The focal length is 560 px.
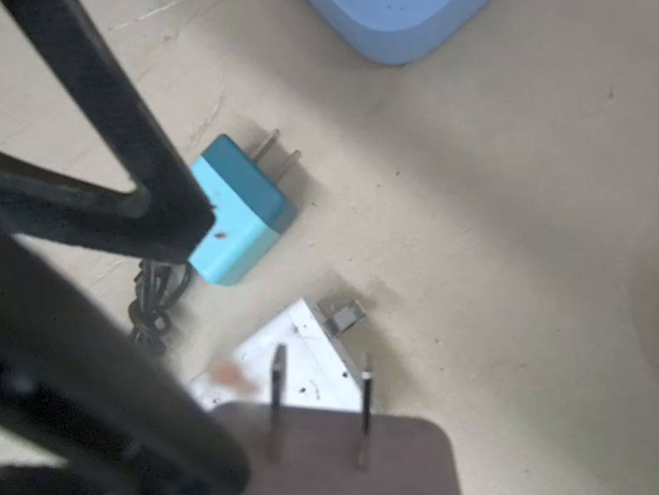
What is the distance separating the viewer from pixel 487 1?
24.8 cm

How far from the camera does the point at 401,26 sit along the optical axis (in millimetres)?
220

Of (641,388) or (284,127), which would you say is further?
(284,127)

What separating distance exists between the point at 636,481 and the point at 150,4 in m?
0.29

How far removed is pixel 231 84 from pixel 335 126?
0.05m

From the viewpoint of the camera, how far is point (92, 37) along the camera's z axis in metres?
0.10

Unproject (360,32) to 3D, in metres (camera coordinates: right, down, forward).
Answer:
(0.012, -0.080, 0.229)

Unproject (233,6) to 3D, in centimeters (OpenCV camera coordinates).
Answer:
(-4.6, -10.6, 26.6)

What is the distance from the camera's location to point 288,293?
0.789 feet

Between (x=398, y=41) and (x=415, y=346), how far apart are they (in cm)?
11.5

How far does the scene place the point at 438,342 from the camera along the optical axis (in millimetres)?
229

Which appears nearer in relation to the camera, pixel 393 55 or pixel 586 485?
pixel 586 485

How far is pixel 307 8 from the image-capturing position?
260 mm

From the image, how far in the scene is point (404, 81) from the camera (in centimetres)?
24.8

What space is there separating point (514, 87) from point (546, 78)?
0.043 feet

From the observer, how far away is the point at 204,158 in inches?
8.89

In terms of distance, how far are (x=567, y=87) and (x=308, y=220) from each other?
4.69 inches

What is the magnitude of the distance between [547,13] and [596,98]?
0.04 meters

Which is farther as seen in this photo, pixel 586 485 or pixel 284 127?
pixel 284 127

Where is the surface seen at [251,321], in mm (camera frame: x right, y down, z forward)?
(-34, 30, 241)

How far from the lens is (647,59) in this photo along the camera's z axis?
0.23 m
